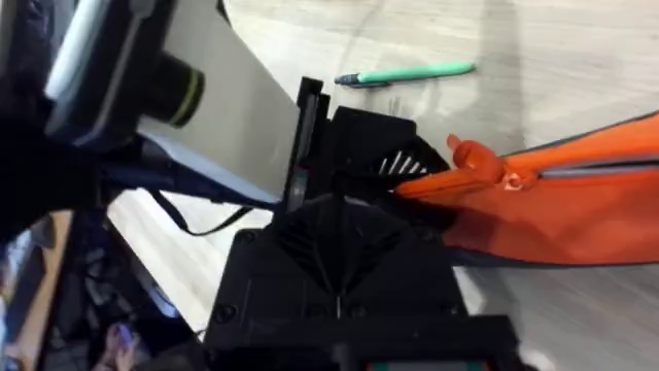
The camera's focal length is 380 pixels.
Now find how far the bag at pixel [577, 201] is from the spot at [449, 63]. -> 15.6cm
Now find how far the spot at [535, 96] is from the spot at [533, 343]. -> 18.0cm
Now find how far the spot at [599, 240] is from the spot at [452, 234]. -> 8.7cm
